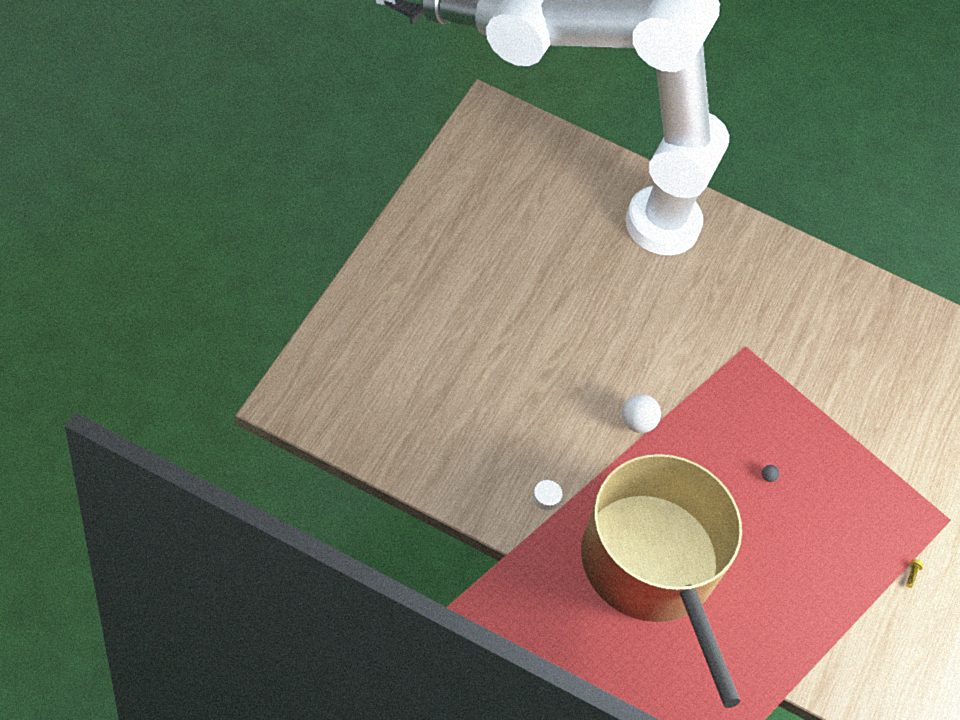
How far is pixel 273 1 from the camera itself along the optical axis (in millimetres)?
3601

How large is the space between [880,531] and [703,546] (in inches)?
10.62

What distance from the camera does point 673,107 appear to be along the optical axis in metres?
2.212

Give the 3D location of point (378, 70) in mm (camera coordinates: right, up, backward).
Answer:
(-233, 665, -3527)

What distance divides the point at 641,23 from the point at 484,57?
1.528 meters

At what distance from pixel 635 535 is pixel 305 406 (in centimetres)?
50.4

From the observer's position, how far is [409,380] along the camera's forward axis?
224.7 cm

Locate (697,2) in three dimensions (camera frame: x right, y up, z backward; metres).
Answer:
(0.299, 0.491, -2.109)

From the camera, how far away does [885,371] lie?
237.1 cm

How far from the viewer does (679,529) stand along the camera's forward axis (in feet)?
7.111

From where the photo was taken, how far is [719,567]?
2119 millimetres

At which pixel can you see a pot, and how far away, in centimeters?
[664, 546], 215.0 centimeters

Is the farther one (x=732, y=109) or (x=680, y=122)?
(x=732, y=109)

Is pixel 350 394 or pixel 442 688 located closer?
pixel 442 688

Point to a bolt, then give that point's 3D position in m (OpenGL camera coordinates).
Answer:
(914, 571), at (0.614, -0.299, -2.170)

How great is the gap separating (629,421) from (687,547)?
0.200 metres

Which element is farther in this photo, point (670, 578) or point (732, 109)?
point (732, 109)

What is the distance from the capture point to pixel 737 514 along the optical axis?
2.065 m

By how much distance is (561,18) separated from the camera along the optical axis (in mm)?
2168
